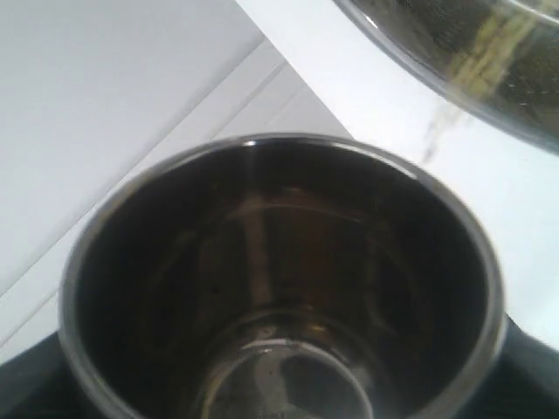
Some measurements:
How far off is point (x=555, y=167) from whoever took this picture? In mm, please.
About 232 mm.

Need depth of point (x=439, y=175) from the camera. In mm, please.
About 352 mm.

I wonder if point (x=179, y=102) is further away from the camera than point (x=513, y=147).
Yes.

